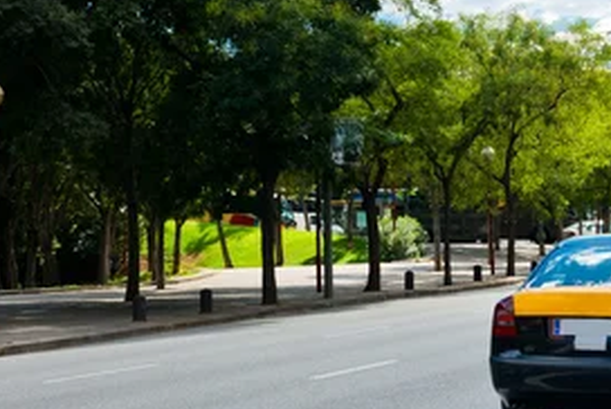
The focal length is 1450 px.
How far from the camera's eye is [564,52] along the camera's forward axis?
44.9 m

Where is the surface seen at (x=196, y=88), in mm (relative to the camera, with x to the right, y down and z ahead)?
(-2499, -2672, 33761)

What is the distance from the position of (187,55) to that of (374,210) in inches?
366

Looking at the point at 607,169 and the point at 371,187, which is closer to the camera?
the point at 371,187

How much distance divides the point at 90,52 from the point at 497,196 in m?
25.8

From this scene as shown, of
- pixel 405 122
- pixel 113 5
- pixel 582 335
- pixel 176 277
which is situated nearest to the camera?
pixel 582 335

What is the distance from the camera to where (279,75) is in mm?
30566

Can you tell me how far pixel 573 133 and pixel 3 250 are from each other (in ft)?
66.3

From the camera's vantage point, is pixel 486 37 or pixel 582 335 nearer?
pixel 582 335

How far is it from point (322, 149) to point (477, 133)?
12.4 meters

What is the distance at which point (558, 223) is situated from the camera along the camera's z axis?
63.2 m

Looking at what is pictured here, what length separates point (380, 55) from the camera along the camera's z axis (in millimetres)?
35247

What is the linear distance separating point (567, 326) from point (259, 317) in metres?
21.3

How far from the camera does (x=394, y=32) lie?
36.0 meters

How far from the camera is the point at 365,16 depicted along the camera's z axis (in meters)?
34.0

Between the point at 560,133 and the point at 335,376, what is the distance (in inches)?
1272

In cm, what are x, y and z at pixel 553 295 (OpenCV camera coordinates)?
(174, 64, 1010)

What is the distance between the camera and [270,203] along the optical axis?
34204 mm

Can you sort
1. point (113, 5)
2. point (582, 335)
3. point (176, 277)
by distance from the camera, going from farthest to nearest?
point (176, 277) > point (113, 5) > point (582, 335)

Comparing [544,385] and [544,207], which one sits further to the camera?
[544,207]

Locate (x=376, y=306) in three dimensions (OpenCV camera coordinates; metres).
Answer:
(1.64, 2.36, 33.65)

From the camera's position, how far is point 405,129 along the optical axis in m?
40.2

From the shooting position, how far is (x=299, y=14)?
30849mm
